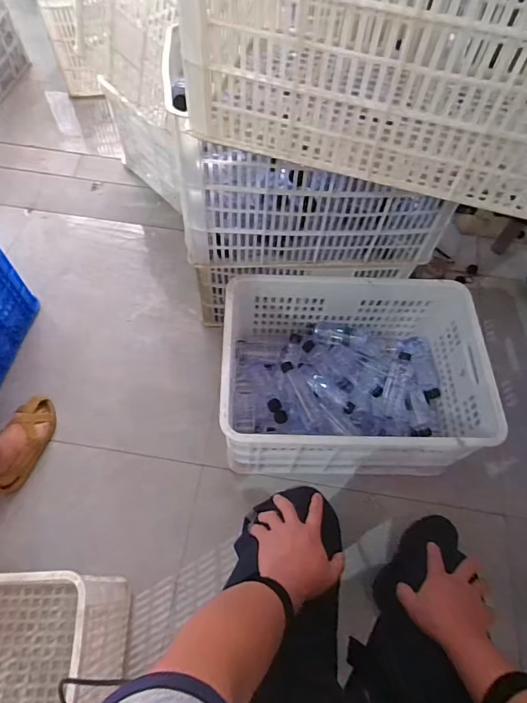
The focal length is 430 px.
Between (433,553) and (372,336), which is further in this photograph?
(372,336)

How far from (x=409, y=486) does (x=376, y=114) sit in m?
1.055

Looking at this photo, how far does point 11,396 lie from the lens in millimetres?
1239

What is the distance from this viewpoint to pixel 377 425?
45.23 inches

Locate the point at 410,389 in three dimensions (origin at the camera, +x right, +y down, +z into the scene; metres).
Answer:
(0.398, 0.102, 1.168)

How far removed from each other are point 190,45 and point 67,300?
103.0 cm

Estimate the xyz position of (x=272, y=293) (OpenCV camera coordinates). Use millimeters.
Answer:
(23, -154, 1142)

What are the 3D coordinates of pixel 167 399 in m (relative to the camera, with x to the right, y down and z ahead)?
(-0.270, 0.134, 1.213)

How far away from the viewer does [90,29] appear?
1.184 m

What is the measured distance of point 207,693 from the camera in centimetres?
27.3

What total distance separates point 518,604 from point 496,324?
34.79 inches

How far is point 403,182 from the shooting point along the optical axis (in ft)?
2.041

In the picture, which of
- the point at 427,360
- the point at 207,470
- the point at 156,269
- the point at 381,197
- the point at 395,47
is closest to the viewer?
the point at 395,47

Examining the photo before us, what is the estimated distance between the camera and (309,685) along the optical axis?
0.519 m

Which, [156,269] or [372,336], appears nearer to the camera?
[372,336]

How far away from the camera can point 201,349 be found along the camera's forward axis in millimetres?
1281

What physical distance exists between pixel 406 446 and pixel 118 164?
146.0cm

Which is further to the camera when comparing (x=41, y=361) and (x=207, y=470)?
(x=41, y=361)

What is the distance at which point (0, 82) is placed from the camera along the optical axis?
1835 mm

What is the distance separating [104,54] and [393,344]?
118.0 cm

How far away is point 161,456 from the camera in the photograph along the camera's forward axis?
3.750 feet

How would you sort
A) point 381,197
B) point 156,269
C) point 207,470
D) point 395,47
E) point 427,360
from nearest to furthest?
point 395,47
point 381,197
point 207,470
point 427,360
point 156,269

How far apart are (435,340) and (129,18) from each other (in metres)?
1.172
